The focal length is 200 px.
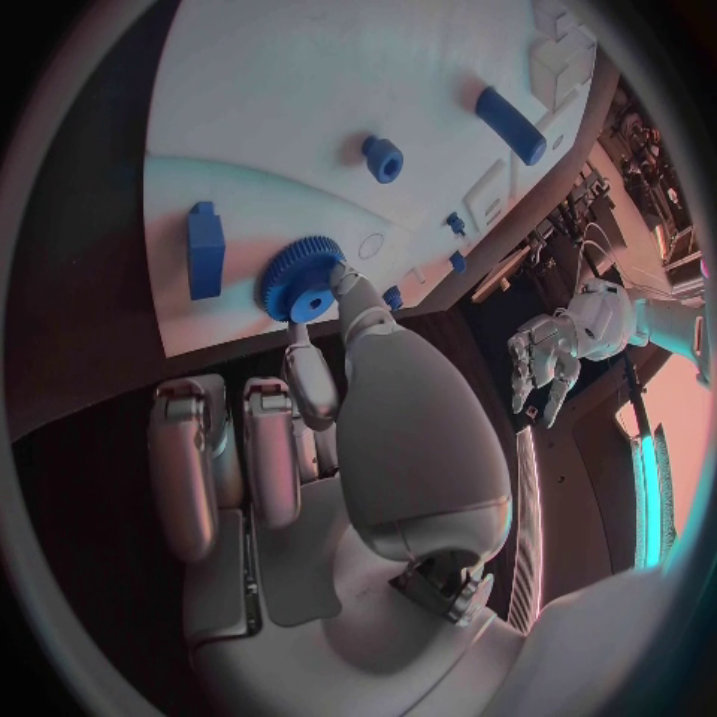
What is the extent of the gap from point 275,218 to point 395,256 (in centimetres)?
12.6

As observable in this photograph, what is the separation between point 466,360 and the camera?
1.674 meters

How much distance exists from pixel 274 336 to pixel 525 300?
8.769 ft

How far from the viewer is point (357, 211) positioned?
0.109 metres

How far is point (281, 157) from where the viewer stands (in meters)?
0.053

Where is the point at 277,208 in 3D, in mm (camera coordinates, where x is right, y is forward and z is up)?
(-36, 81, 57)

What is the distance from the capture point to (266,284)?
10.7 centimetres

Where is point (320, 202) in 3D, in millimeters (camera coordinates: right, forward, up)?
(-17, 91, 65)

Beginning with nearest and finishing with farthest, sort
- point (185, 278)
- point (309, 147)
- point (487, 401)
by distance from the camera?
point (309, 147) → point (185, 278) → point (487, 401)

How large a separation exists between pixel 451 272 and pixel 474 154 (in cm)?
25.9

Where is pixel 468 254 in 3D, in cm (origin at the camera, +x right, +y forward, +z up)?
(20.5, 30.6, 14.8)

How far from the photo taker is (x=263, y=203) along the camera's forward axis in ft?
0.245

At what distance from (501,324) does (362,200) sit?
8.793 feet

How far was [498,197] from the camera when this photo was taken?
0.163 meters

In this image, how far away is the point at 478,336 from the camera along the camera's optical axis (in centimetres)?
228.0

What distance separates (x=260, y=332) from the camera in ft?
0.516

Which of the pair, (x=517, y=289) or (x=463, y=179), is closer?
(x=463, y=179)

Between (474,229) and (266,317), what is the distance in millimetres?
268

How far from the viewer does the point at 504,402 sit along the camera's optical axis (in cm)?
214.6

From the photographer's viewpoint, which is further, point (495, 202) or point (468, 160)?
point (495, 202)

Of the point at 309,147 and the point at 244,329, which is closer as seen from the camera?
the point at 309,147

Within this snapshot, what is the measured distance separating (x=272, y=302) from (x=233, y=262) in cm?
3.1

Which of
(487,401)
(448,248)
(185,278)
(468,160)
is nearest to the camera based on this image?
(185,278)
